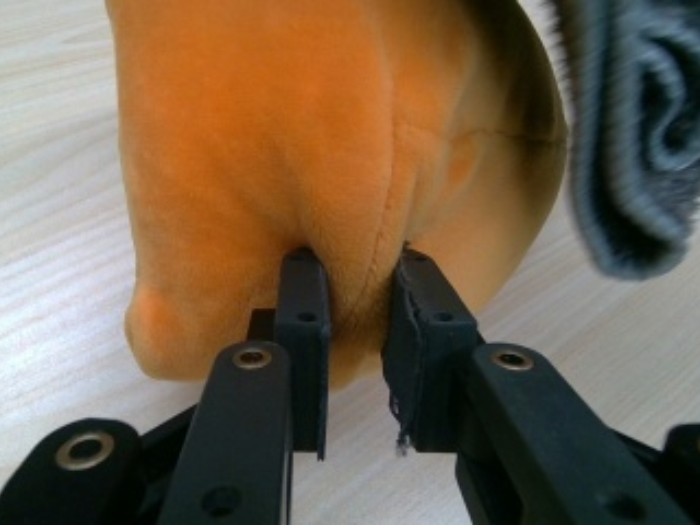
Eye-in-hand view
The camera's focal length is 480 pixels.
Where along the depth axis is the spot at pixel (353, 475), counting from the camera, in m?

About 0.153 m.

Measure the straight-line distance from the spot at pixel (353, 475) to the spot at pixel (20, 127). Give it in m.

About 0.191 m.

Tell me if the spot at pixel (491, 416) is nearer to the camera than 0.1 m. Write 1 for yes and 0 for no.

1

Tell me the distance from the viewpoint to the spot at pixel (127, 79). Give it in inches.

About 3.6 in.

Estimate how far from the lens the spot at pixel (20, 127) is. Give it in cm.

About 18.9 cm.

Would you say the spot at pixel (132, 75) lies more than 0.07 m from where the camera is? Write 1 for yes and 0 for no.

1

